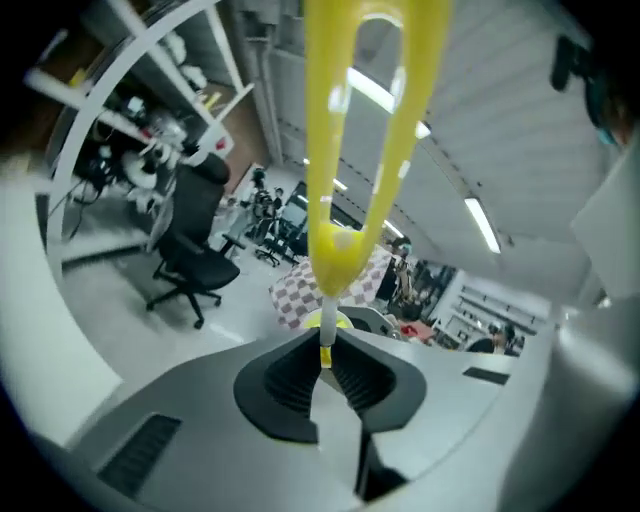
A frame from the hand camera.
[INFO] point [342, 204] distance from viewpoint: 527 cm
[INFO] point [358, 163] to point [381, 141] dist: 92 cm
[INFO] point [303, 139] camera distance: 286 cm
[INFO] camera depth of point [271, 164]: 446 cm
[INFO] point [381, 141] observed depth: 197 cm
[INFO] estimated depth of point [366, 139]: 210 cm
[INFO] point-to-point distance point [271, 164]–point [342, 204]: 282 cm
